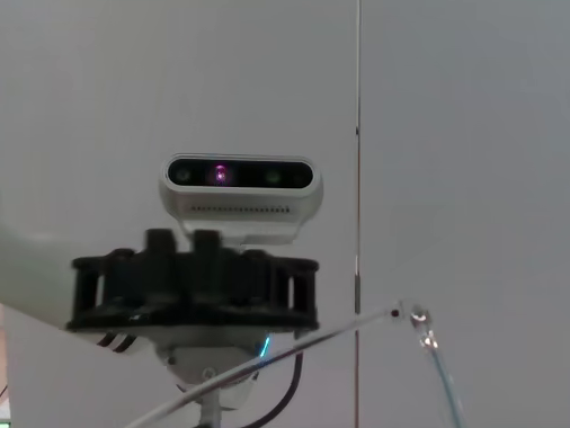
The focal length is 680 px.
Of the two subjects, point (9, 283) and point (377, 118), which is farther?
point (377, 118)

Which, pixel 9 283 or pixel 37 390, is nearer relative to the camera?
pixel 9 283

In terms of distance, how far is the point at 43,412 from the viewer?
0.827 m

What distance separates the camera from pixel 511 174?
0.757 m

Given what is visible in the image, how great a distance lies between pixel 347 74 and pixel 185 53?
0.587 feet

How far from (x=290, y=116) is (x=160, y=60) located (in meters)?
0.153

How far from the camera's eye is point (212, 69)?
0.753 m

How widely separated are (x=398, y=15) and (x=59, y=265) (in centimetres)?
46.6

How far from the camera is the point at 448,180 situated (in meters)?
0.762

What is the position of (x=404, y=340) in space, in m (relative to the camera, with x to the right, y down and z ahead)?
(0.140, 0.148, 0.794)

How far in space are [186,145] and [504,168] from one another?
1.171 feet

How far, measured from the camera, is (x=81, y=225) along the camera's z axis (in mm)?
785

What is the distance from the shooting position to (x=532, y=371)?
0.793 meters

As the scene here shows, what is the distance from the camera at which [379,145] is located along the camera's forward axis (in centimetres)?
75.9

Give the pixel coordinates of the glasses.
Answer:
(434,354)

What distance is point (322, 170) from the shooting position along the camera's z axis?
0.763m

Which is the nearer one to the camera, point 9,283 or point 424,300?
point 9,283

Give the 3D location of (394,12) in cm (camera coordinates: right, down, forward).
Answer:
(11.9, -21.8, 73.3)
